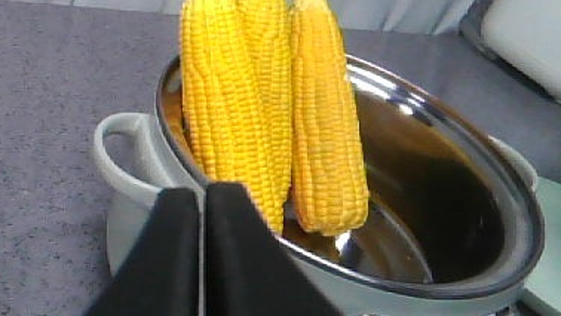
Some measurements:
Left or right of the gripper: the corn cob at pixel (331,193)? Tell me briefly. Right, as far as I can tell.
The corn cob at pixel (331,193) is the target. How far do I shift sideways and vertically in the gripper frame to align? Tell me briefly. It's 8.8 cm right and 18.1 cm down.
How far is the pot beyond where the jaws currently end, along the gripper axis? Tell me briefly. It's 31.4 cm.
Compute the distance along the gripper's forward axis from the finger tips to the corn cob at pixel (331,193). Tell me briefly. Approximately 29.4 cm.
